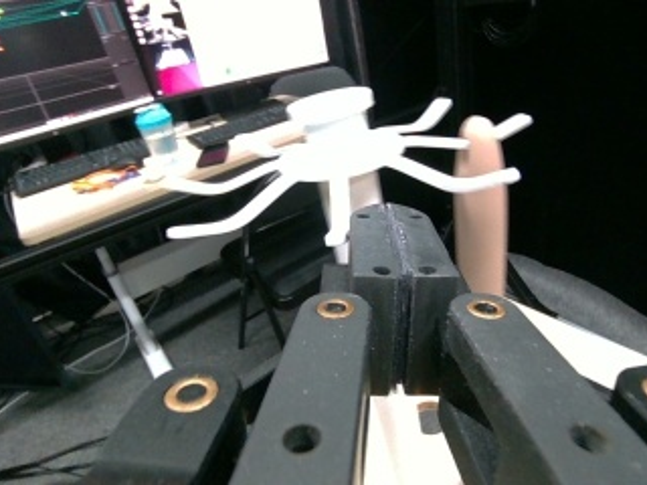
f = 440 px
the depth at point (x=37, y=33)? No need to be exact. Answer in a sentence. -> The picture puts point (x=37, y=33) at a depth of 1.3 m.
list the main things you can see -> black gripper, white rack with curved arms, monitors, keyboards, desk, cup with lid
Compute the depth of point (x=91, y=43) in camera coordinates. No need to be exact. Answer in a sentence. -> Point (x=91, y=43) is at a depth of 1.3 m.
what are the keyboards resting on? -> the desk
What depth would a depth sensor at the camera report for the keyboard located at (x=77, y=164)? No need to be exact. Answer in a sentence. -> The picture puts the keyboard located at (x=77, y=164) at a depth of 1.3 m.
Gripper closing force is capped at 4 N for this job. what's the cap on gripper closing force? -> The gripper closing force is capped at 4 N.
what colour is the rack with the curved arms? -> white
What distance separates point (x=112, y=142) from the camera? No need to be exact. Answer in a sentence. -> The camera depth at point (x=112, y=142) is 1.5 m.
